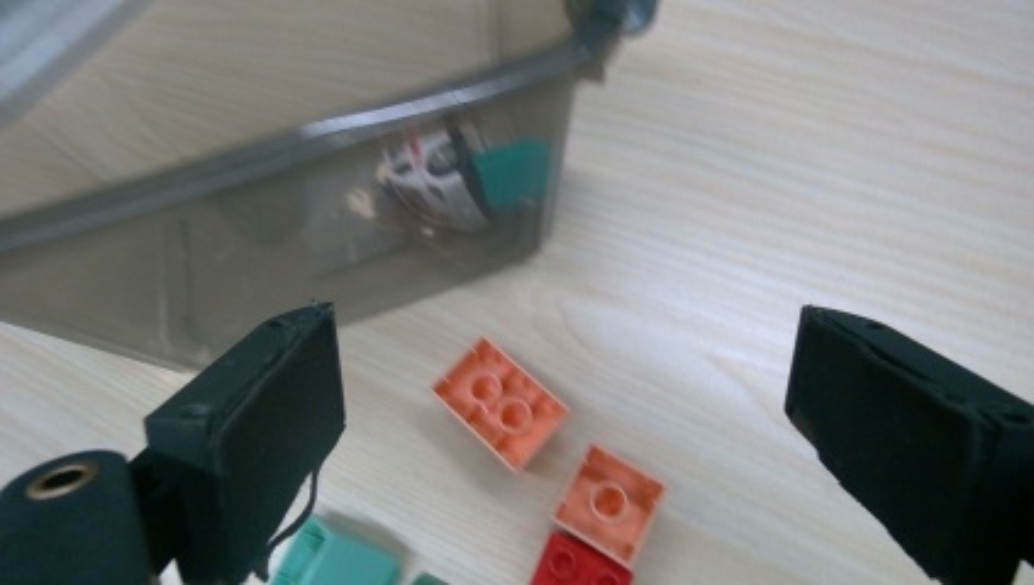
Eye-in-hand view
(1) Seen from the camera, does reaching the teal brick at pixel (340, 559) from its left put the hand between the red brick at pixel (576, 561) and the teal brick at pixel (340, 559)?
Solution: no
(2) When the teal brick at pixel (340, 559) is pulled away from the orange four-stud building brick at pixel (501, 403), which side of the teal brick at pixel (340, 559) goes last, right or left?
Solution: right
